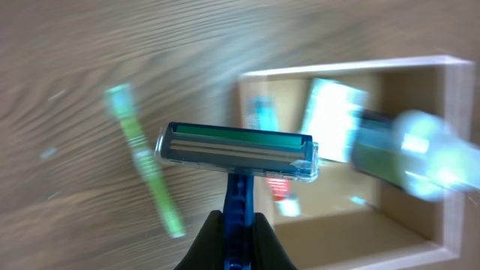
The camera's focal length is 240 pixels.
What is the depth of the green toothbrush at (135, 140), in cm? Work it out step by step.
Actual span ≈ 18.6 cm
Edge pixels: (114, 86), (173, 237)
Span in the image = √((173 - 114)² + (237 - 86)²) = 162 px
Depth = focal length · actual span / span in the image = 240 · 18.6 / 162 = 27.6 cm
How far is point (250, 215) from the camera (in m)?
0.08
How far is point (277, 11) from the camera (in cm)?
27.3
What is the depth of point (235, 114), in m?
0.28
